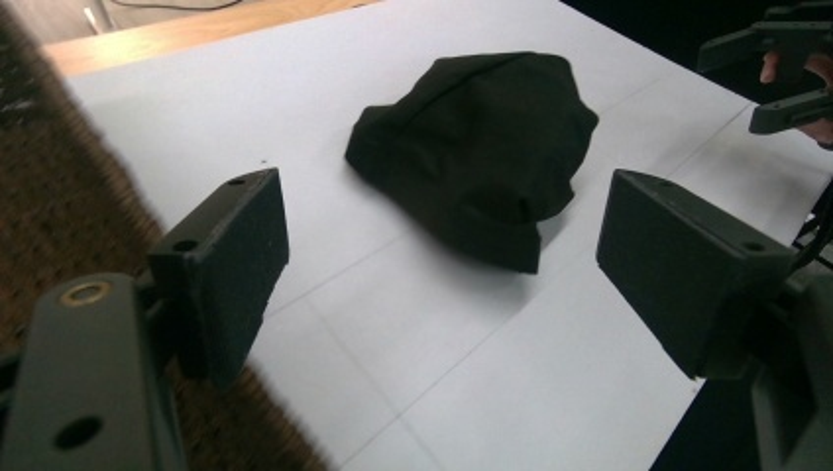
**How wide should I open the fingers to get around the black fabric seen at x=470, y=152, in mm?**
~137 millimeters.

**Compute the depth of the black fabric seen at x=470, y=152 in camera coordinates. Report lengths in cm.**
~27.8 centimeters.

